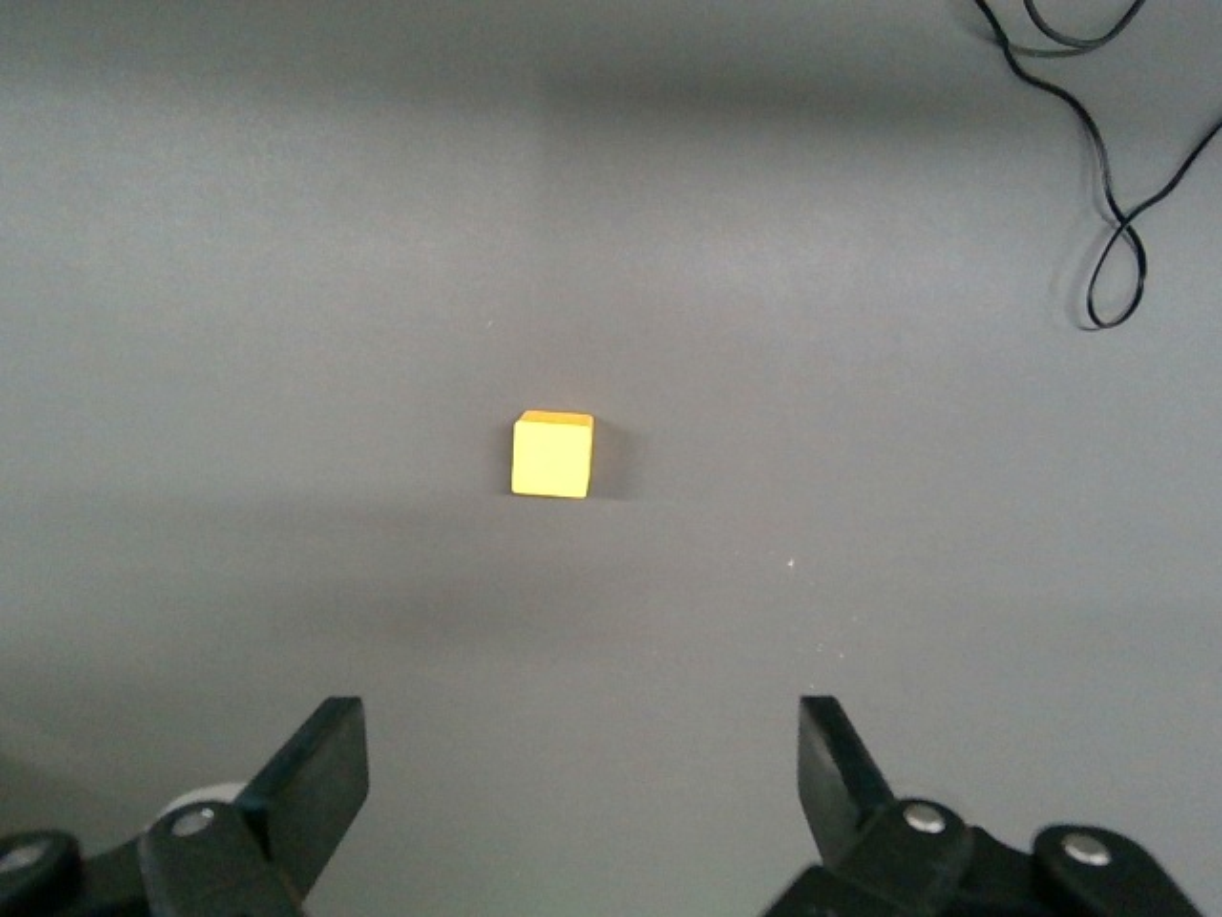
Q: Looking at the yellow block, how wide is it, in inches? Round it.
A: About 2 inches
